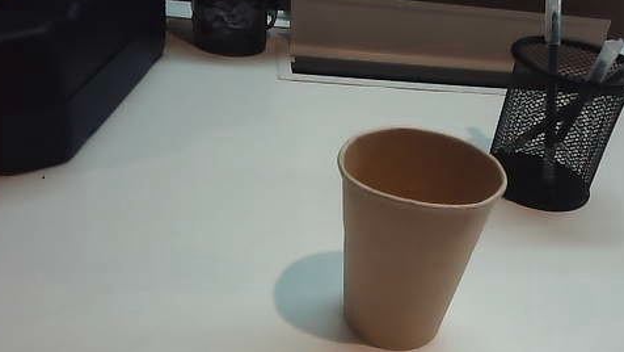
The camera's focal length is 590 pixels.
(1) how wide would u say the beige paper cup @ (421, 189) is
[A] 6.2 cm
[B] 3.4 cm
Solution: A
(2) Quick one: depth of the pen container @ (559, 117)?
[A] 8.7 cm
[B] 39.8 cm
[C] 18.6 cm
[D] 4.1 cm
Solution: B
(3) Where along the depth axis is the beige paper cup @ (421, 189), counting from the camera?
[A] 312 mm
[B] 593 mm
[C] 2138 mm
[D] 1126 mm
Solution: A
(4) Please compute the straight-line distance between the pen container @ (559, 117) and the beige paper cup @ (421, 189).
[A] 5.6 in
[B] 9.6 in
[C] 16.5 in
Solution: A
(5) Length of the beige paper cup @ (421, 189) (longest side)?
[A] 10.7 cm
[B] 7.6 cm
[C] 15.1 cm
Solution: A
